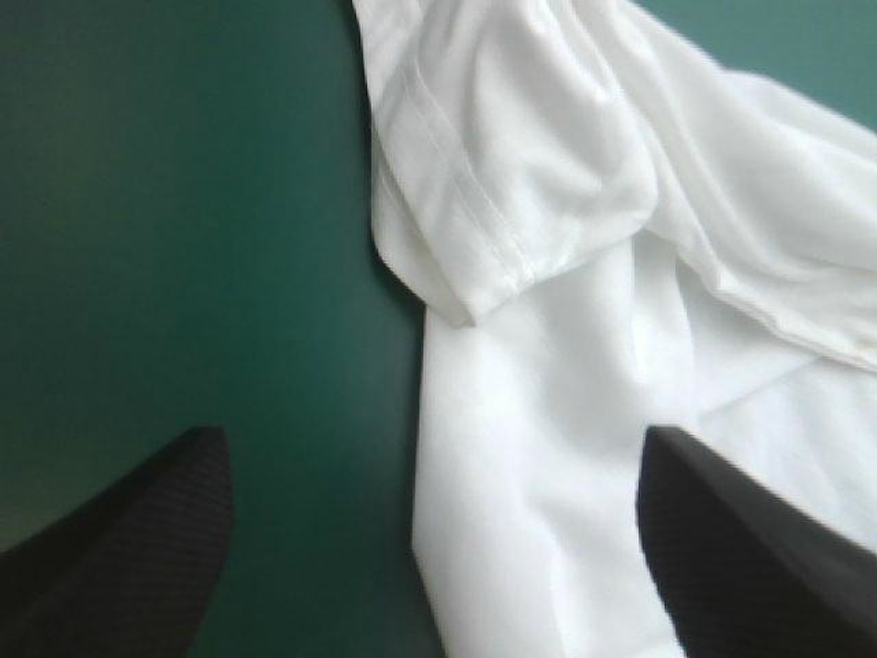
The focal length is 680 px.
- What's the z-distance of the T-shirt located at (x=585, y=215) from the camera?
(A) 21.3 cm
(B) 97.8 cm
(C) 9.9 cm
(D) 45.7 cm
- (A)
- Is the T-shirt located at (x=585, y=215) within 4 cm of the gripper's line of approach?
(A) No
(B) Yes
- (A)
